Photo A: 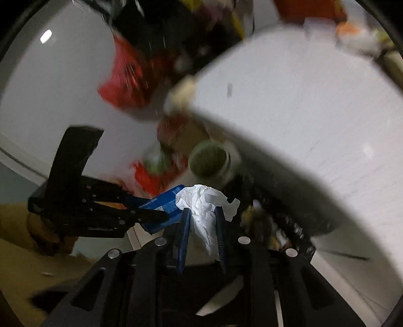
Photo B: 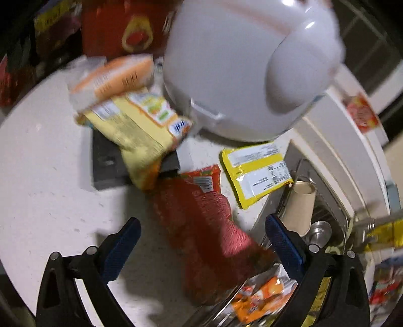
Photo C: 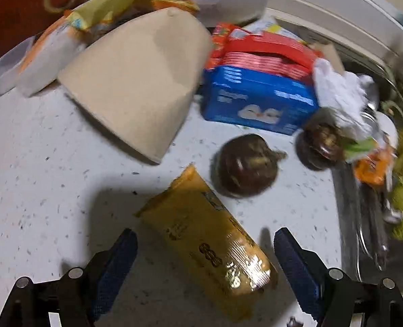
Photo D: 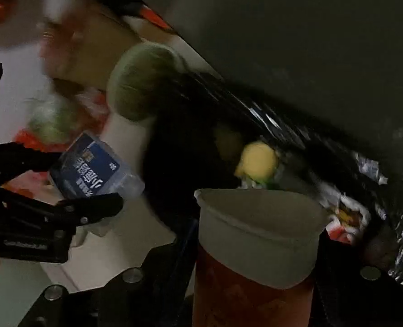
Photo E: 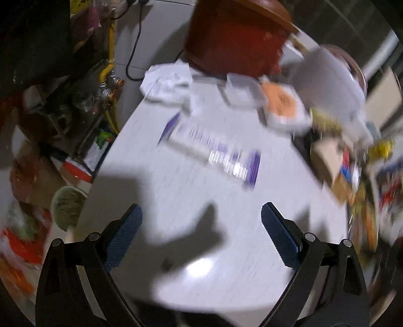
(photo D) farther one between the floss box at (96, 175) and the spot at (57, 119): spot at (57, 119)
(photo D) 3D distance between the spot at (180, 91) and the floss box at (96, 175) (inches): 9.2
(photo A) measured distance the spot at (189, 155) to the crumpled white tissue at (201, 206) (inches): 42.6
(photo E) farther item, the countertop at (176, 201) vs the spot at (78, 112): spot at (78, 112)
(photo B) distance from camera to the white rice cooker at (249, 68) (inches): 3.5
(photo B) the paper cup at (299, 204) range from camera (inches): 8.4
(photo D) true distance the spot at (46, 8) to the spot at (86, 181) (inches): 42.0
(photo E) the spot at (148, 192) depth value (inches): 6.0
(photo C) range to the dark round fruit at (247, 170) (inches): 4.5
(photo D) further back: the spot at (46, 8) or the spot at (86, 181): spot at (46, 8)
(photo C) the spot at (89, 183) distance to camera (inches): 5.1
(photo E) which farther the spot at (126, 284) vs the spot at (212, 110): spot at (212, 110)
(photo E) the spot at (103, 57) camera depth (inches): 15.7
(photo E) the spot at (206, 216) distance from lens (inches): 6.3
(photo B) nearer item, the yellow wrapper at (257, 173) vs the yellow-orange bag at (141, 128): yellow-orange bag
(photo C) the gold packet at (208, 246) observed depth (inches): 4.1
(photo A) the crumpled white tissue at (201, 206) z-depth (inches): 5.0
